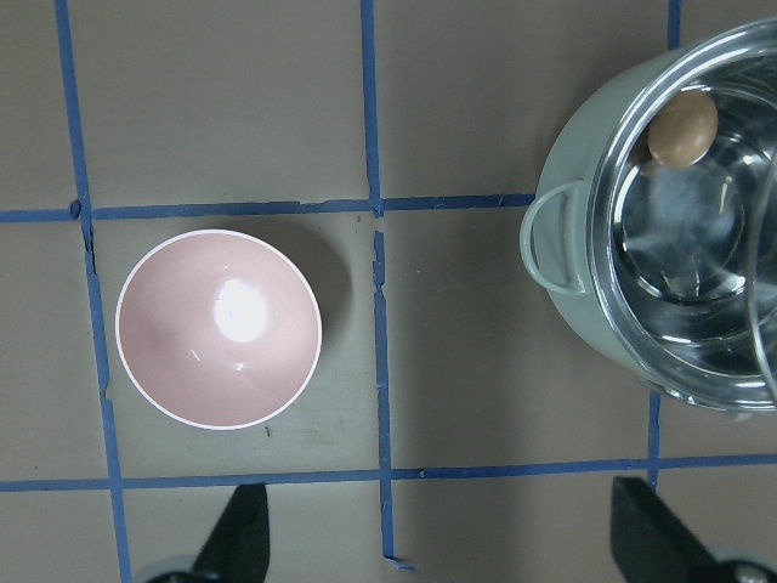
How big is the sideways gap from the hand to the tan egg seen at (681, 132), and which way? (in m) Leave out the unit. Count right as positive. +0.179
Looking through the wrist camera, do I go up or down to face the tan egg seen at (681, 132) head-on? up
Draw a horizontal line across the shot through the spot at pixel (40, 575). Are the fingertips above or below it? above
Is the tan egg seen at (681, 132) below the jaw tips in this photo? no
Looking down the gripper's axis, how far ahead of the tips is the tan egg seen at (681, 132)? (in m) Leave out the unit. 0.234
